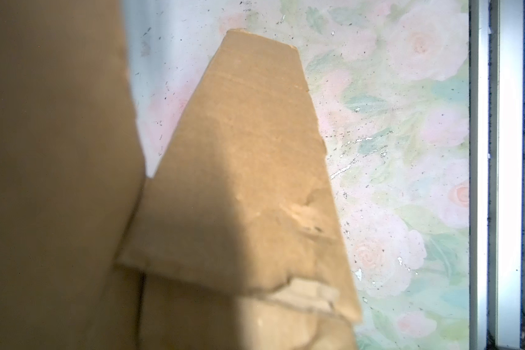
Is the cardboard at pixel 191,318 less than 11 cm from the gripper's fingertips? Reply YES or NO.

YES

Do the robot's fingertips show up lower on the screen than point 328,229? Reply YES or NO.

YES

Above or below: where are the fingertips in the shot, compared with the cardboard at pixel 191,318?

above

